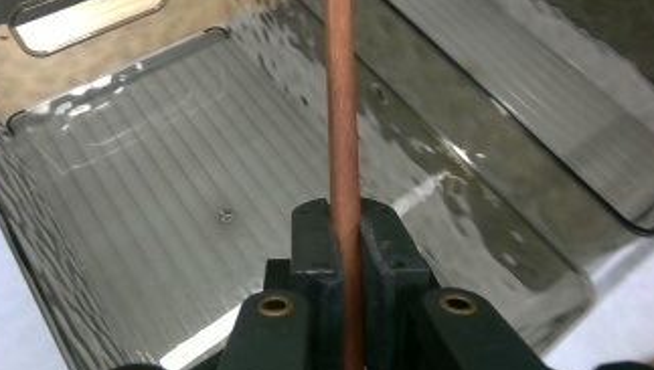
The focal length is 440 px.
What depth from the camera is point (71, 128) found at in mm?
251

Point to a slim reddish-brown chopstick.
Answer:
(341, 114)

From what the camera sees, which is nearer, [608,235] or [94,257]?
[608,235]

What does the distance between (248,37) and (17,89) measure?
13.8 centimetres

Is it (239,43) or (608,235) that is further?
(239,43)

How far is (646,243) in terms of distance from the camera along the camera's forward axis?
255 millimetres

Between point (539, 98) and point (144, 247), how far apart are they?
26.2cm

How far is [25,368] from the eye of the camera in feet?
0.61

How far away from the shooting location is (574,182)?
17.7cm

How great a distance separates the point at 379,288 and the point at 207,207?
172 millimetres

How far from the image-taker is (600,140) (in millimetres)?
287

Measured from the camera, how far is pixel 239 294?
211 millimetres

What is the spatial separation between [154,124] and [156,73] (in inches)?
1.58

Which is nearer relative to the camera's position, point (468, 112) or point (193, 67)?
point (468, 112)

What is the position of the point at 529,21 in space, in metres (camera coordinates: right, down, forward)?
(0.146, -0.118, 0.331)

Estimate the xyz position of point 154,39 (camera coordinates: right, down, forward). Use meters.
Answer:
(-0.110, -0.093, 0.278)

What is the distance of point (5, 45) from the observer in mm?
225

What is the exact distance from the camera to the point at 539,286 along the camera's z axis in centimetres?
17.2
